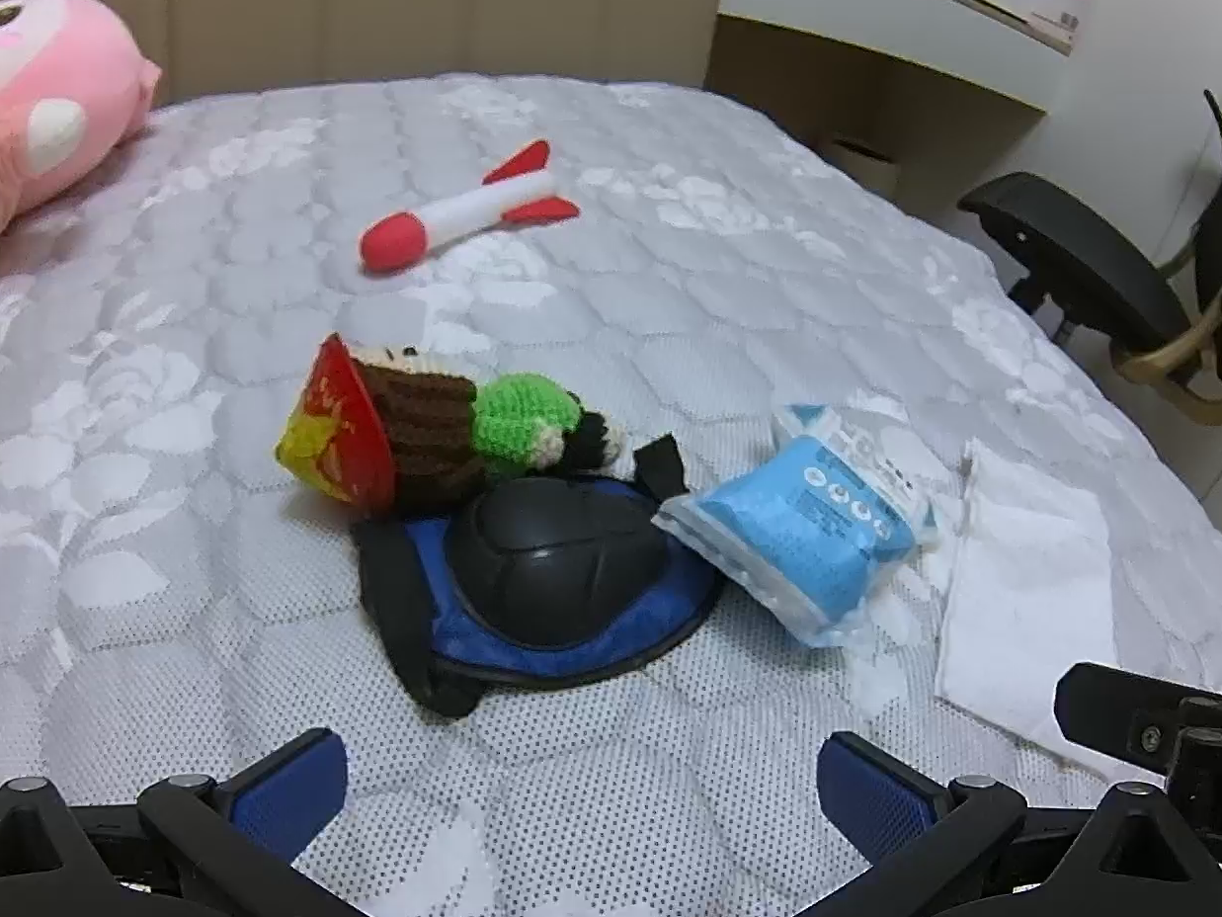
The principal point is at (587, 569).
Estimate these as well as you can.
Input: From the gripper camera's point of view, where exactly is the crocheted doll? Please answer with x, y, z in mm using the axes x right, y up, z backward.
Output: (-64, 43, -250)
Input: How many mm is the blue packet from the camera along each axis? The axes are x right, y up, z backward; give signed x, y, z.
Output: (78, 9, -247)
